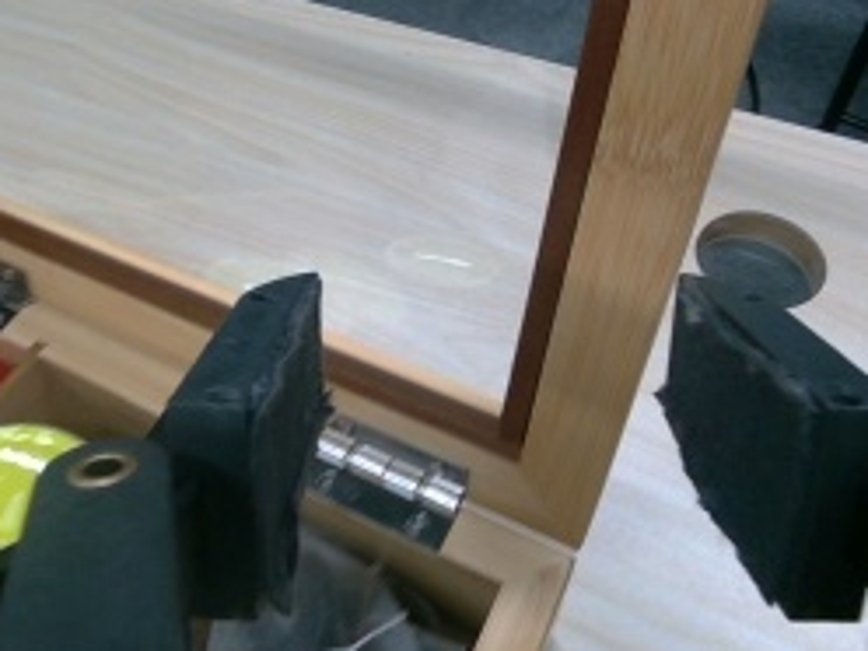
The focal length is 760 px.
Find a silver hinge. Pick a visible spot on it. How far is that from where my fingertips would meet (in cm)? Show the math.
Where the fingertips would meet: pixel (492, 323), depth ≈ 11.2 cm
Silver hinge: pixel (393, 474), depth ≈ 17.6 cm
Ahead = object depth - fingertip depth = 17.6 - 11.2 = 6.4 cm
Right of the fingertips ≈ -1.8 cm
Down from the fingertips ≈ 3.9 cm
Straight-line distance = √(ahead² + right² + down²) = √(6.4² + (-1.8)² + 3.9²) = 7.7 cm
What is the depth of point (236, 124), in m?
0.37
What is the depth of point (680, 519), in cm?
24.1
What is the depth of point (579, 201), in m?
0.13
